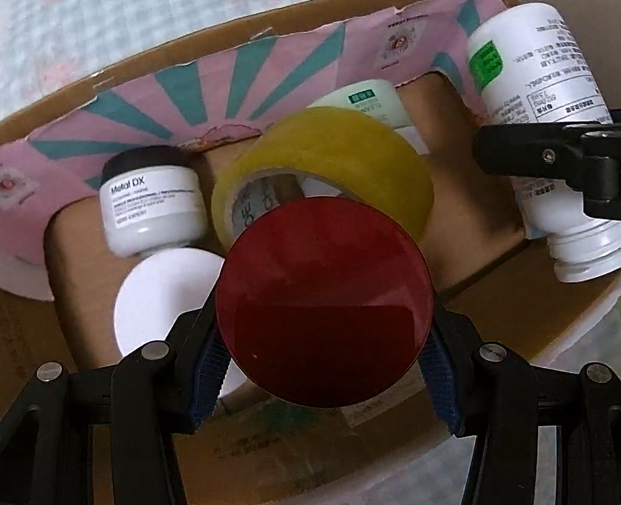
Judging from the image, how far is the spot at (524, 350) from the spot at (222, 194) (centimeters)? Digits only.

14.0

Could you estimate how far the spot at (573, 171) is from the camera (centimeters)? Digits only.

8.7

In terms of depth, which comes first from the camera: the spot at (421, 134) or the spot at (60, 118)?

spot at (60, 118)

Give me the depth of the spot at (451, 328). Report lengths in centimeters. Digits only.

8.8

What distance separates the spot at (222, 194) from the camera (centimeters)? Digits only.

15.5

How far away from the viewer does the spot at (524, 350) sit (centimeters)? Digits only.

13.0

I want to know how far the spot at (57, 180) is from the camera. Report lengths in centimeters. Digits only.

16.3

